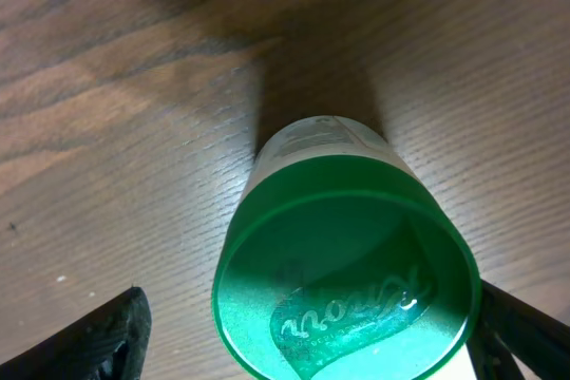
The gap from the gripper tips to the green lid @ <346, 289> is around 2.3 centimeters.
